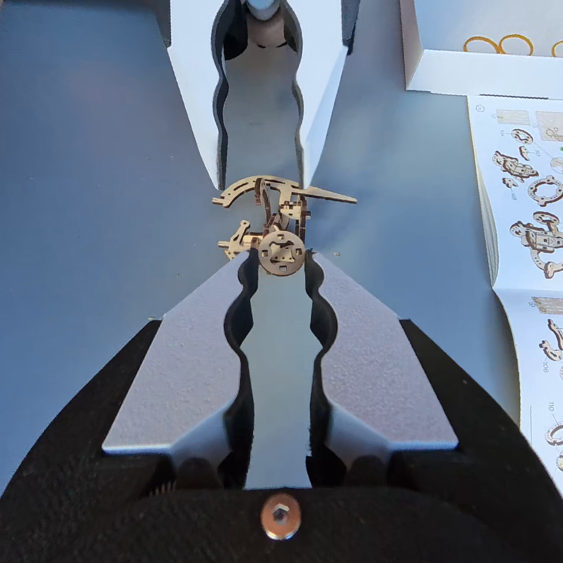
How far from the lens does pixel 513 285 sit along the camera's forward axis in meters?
0.211

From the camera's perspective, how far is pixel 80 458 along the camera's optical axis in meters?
0.062

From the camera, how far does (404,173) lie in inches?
9.34

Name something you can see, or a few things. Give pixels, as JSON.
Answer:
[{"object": "slotted ring", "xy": [282, 253]}]

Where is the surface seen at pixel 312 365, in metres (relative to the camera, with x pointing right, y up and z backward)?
(0.018, -0.050, -0.199)

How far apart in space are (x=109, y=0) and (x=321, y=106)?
252 mm

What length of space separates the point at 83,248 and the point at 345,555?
227 mm

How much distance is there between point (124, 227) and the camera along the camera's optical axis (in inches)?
8.76

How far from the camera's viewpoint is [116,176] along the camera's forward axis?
23.3cm

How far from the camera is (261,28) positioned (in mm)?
202

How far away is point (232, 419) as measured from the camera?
0.071m

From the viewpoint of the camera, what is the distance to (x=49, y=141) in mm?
241

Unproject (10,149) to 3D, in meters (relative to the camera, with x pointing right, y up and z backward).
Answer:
(-0.189, 0.092, -0.238)

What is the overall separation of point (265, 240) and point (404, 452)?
11.0cm

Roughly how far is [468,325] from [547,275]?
6.0cm
